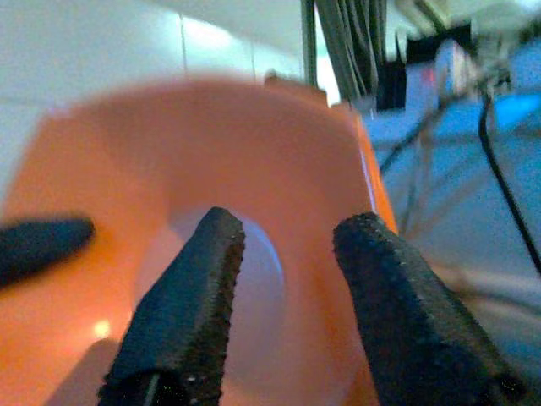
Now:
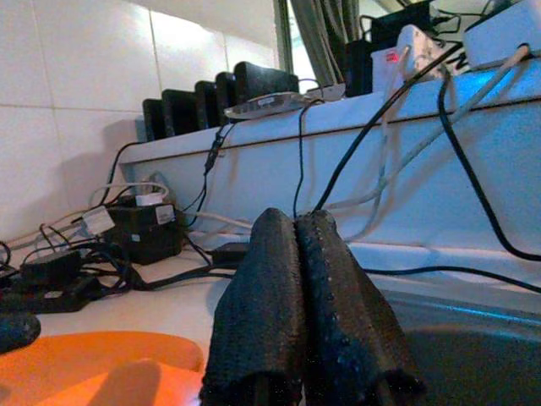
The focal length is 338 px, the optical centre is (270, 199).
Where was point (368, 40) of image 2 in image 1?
[403, 60]
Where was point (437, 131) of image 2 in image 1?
[474, 154]
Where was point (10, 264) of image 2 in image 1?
hidden
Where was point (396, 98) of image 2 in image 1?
[432, 117]
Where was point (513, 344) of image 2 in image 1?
out of view
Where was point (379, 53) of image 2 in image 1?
[414, 73]
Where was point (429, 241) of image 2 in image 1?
[461, 265]
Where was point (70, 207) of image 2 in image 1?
hidden
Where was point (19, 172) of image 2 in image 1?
hidden
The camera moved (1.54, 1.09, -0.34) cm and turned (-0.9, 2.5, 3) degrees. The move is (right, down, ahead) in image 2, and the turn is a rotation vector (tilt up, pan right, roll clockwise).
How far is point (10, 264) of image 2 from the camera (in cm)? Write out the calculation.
In image 1: hidden, so can't triangulate
Estimated depth ≈ 63.9 cm
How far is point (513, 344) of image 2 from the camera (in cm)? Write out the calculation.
In image 1: out of view, so can't triangulate
Estimated depth ≈ 29.5 cm
